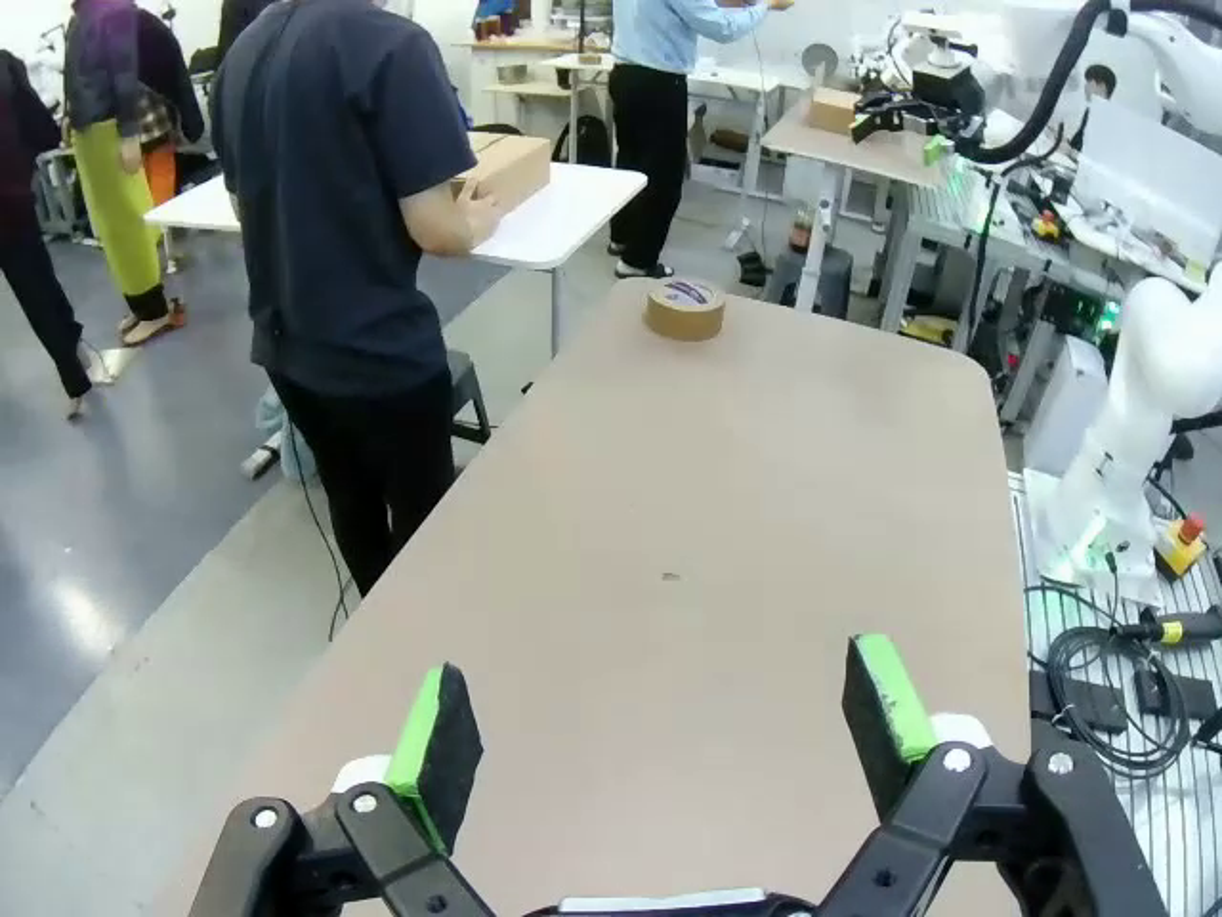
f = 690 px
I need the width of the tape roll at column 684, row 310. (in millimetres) roughly 106 mm
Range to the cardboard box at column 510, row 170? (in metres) About 1.271 m from the camera.
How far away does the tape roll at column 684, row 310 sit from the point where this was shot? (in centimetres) About 91.7 cm from the camera.
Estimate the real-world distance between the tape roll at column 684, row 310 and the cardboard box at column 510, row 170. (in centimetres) I'd say 59.0 cm.
